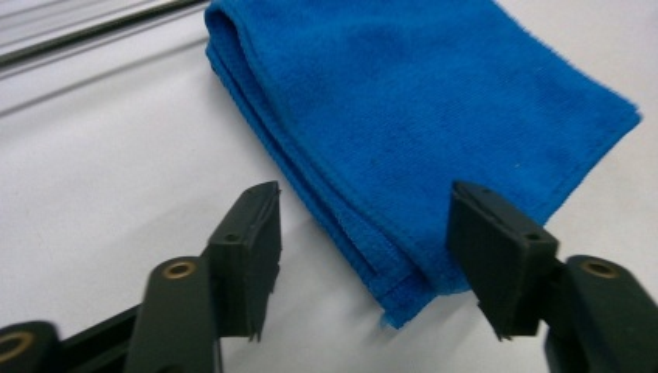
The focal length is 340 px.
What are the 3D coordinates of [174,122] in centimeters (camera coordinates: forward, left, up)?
(14.8, 6.8, 2.9)

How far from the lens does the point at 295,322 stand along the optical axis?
0.388 feet

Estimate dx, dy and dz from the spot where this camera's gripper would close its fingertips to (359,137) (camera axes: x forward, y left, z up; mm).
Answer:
(25, -3, 28)

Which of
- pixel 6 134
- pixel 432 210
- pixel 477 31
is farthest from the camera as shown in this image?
pixel 477 31

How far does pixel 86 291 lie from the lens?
114 millimetres

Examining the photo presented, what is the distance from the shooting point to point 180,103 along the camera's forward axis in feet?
0.50

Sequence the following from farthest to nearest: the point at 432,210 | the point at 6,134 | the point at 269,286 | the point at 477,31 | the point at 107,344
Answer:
the point at 477,31 > the point at 6,134 > the point at 432,210 > the point at 269,286 > the point at 107,344

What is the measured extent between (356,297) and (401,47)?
118 millimetres

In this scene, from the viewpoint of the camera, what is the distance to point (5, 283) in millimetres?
112

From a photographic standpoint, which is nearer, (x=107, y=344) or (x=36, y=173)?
(x=107, y=344)

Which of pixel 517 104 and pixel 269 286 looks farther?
pixel 517 104

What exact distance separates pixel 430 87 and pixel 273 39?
0.244 ft

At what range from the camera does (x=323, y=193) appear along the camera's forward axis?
0.409 ft

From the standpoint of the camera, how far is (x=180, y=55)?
16.5 centimetres

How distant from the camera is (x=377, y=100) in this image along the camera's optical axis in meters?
0.15

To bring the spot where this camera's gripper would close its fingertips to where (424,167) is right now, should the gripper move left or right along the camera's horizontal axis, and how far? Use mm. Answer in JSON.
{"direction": "right", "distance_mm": 28}

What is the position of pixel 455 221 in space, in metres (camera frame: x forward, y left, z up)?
(0.092, -0.035, -0.010)

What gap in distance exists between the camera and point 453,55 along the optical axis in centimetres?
17.0

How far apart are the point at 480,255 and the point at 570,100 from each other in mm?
130

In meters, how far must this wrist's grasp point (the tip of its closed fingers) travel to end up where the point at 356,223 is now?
0.008

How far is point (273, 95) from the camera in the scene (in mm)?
135

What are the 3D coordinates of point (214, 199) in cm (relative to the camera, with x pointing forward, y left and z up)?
(13.5, 4.6, -0.5)

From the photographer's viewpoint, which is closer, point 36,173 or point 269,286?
point 269,286

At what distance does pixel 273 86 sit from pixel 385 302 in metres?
0.09

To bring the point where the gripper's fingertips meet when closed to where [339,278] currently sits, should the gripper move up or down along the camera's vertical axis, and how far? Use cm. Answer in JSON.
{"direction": "down", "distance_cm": 2.7}

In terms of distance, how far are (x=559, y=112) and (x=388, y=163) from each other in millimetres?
94

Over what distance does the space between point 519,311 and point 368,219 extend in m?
0.06
